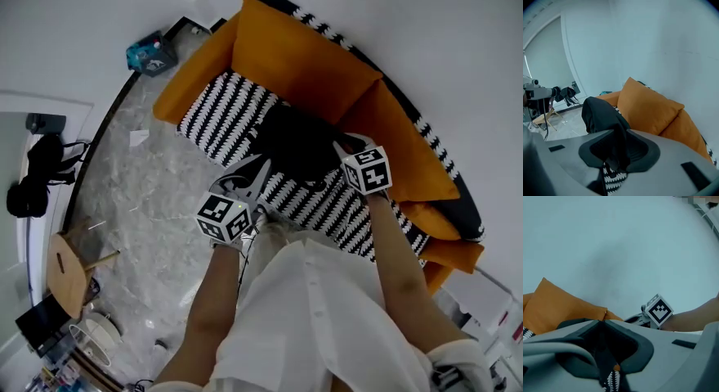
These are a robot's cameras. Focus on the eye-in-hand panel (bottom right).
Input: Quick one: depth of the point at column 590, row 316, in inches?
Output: Close to 17.2 inches.
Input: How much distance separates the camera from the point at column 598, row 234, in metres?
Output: It's roughly 0.496 metres from the lens.
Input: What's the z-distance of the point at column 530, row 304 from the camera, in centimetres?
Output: That's 26.8 centimetres.
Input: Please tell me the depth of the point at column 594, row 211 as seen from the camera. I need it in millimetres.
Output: 432 millimetres, roughly.
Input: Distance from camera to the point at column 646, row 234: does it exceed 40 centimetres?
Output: yes
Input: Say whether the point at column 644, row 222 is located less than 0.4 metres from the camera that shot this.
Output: no
